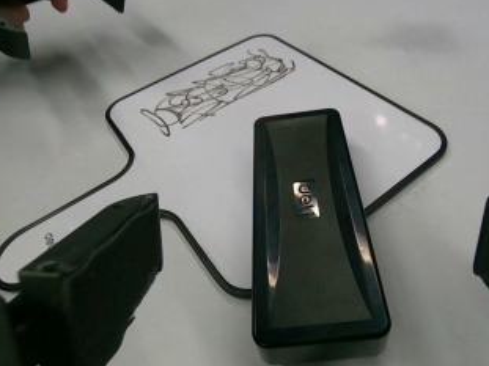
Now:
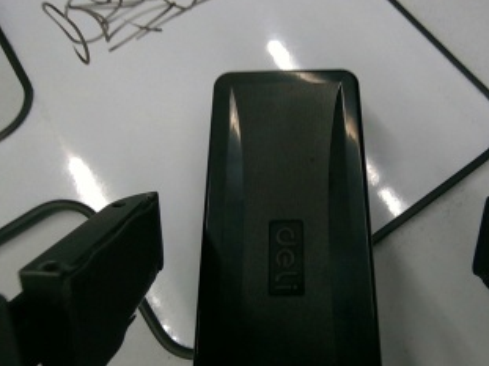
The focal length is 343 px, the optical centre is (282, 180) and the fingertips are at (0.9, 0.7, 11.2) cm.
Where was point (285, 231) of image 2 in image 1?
[303, 185]
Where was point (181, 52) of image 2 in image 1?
[228, 124]
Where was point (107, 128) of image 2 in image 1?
[183, 168]
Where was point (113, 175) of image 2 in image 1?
[188, 194]
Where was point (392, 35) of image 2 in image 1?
[363, 102]
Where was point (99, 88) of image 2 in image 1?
[177, 148]
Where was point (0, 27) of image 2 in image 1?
[115, 124]
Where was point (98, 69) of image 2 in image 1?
[175, 138]
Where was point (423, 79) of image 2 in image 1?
[386, 122]
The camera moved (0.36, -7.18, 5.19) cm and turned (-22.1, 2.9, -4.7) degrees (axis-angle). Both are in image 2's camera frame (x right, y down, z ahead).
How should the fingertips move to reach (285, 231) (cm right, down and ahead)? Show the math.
In image 1: (303, 185)
Lens distortion: small
With the camera's turn undone = (303, 185) rotated by (22.1, -2.9, 4.7) degrees = (292, 48)
Parallax in y = 48 - 231 = -183 px
Pixels from centre = 48 - 180 = -132 px
Depth = (focal length × move down - pixels from centre × move ahead) / parallax = (343 × (-7.18) - (-132) × 5.19) / (-183) = (-2462.74 - (-685.08)) / (-183) = -1777.66 / (-183) = 9.7 cm
Right of the camera = (x - centre x) × depth / focal length = (285 - 282) × 9.7 / 343 = 0.1 cm
Down from the camera = (y - centre y) × depth / focal length = (231 - 180) × 9.7 / 343 = 1.4 cm
From the fingertips = (right, down, depth) - fingertips = (0.1, 1.4, 9.7) - (0.9, 0.7, 11.2) = (-0.8, 0.7, -1.5) cm
Between the fingers? yes
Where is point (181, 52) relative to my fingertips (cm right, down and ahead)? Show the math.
In image 1: (228, 124)
Lens distortion: small
With the camera's turn undone = (228, 124) rotated by (22.1, -2.9, 4.7) degrees = (211, -37)
Parallax in y = -37 - 52 = -89 px
Pixels from centre = -37 - 180 = -217 px
Depth = (focal length × move down - pixels from centre × move ahead) / parallax = (343 × (-7.18) - (-217) × 5.19) / (-89) = (-2462.74 - (-1126.23)) / (-89) = -1336.51 / (-89) = 15.0 cm
Right of the camera = (x - centre x) × depth / focal length = (181 - 282) × 15.0 / 343 = -4.4 cm
Down from the camera = (y - centre y) × depth / focal length = (52 - 180) × 15.0 / 343 = -5.6 cm
From the fingertips = (right, down, depth) - fingertips = (-4.4, -5.6, 15.0) - (0.9, 0.7, 11.2) = (-5.3, -6.3, 3.8) cm
Between the fingers? no
